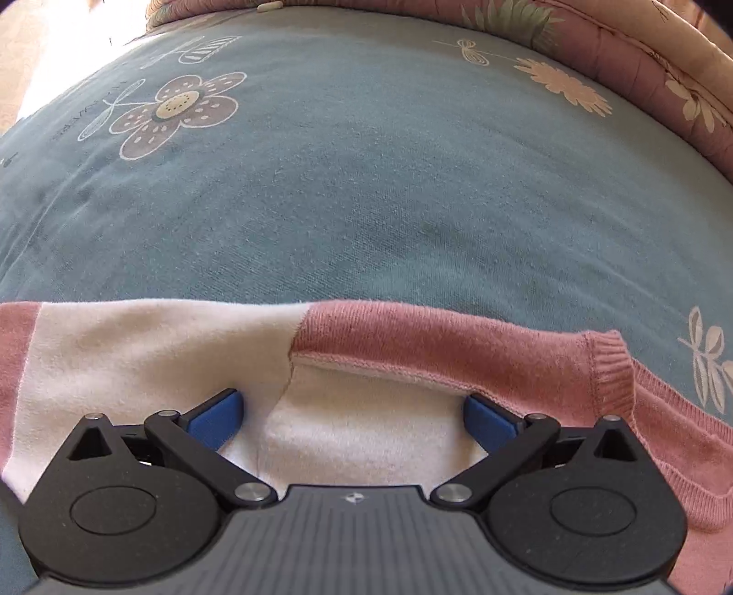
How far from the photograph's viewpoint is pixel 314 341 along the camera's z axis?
5.59 inches

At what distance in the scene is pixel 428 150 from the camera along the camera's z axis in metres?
0.219

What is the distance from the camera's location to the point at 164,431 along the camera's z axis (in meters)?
0.076

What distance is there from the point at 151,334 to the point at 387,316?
11.4 cm

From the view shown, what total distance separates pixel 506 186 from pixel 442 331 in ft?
0.426

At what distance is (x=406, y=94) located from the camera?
260 mm

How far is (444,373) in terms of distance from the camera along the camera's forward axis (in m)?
0.141

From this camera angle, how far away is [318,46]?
0.330 metres

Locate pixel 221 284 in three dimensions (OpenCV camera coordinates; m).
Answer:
(-0.069, -0.016, 0.169)

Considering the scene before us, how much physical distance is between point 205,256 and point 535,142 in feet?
0.891

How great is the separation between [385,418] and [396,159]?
0.167m

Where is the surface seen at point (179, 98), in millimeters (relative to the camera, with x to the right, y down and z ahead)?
(-188, -232, 277)

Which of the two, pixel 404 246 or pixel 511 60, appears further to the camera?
pixel 511 60

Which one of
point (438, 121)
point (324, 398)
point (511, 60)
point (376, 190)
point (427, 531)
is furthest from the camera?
point (511, 60)

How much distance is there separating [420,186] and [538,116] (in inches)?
7.52

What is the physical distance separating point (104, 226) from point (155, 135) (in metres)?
0.118

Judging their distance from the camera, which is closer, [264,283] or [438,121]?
[264,283]

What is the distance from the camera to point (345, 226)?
0.614 feet

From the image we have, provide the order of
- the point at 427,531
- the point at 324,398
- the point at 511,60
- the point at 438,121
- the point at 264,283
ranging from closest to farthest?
the point at 427,531 < the point at 324,398 < the point at 264,283 < the point at 438,121 < the point at 511,60

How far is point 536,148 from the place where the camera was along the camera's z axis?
23.1cm

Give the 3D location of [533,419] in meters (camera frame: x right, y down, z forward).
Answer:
(0.052, 0.030, 0.086)

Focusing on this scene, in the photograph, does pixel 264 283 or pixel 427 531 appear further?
pixel 264 283

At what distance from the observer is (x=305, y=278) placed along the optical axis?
171mm
